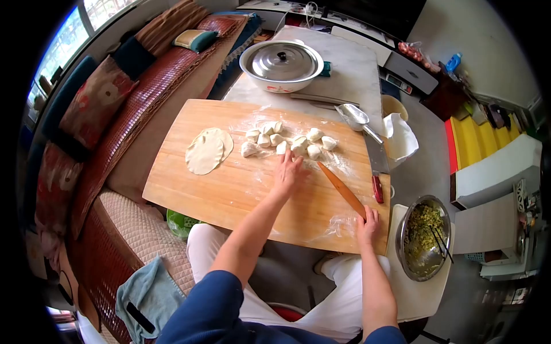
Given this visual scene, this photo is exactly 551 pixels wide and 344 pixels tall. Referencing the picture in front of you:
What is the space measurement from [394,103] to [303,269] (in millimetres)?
1241

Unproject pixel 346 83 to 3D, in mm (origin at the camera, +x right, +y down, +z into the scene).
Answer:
(322, -506, 789)

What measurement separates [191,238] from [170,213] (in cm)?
42.2

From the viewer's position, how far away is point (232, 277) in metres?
0.27

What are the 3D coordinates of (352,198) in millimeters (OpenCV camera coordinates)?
(215, 61, 536)

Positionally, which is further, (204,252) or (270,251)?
(270,251)

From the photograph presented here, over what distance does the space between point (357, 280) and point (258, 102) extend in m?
0.78

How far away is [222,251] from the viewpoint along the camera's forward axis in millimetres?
318

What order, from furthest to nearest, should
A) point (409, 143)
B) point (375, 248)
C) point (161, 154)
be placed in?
point (409, 143), point (161, 154), point (375, 248)

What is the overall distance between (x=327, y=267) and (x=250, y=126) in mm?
699

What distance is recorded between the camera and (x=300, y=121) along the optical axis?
0.67m

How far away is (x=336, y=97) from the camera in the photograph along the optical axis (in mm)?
743

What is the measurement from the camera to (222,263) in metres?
0.29

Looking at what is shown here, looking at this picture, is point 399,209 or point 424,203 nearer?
point 424,203

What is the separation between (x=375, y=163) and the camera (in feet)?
2.01

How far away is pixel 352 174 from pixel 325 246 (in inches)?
10.66

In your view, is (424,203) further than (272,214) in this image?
Yes

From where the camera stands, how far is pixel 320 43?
3.023 feet

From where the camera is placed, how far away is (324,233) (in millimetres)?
534

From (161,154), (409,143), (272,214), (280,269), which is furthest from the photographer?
(280,269)

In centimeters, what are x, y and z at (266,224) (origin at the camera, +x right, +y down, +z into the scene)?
(-4.5, 10.7, 41.6)

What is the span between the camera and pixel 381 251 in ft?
1.71

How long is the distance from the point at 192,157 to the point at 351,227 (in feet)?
2.01
